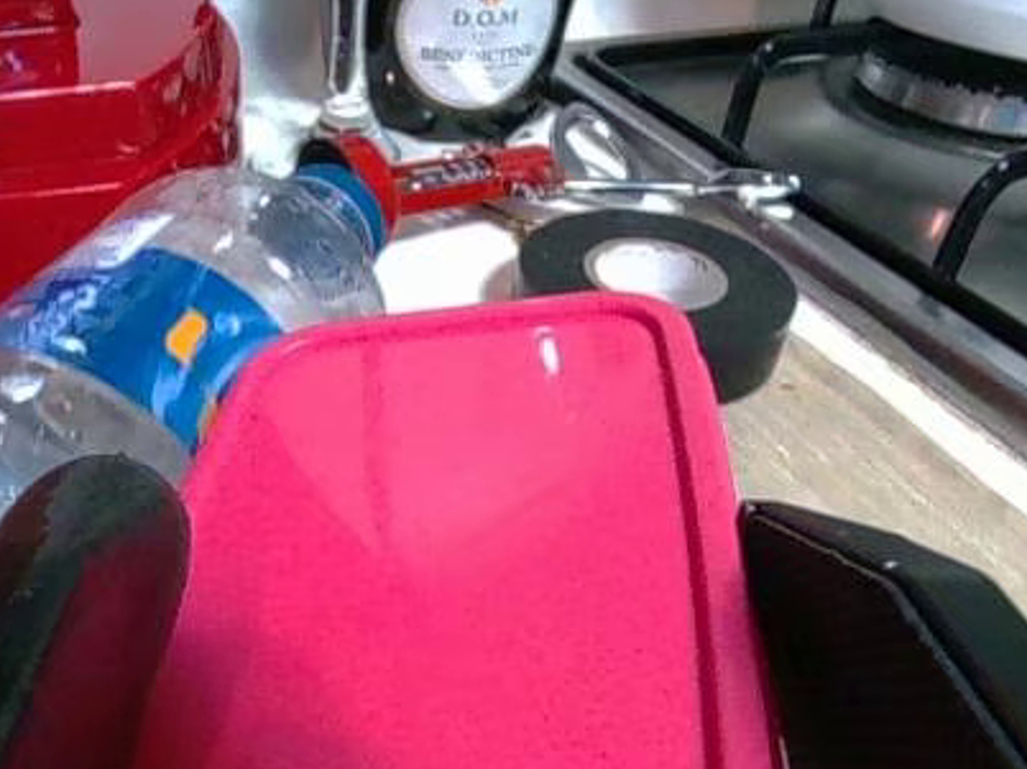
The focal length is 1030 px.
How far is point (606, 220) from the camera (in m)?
0.30
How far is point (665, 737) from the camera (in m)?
0.09
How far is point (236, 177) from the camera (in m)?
0.21
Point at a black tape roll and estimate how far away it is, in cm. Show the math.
Location: (737, 297)
Opposite edges: (551, 222), (783, 346)
Size in pixels = sqrt((783 - 551)^2 + (346 - 222)^2) = 263 px
True size: about 7.4 cm
Depth = focal length * true size / size in pixels = 1030 * 7.4 / 263 = 29.0 cm
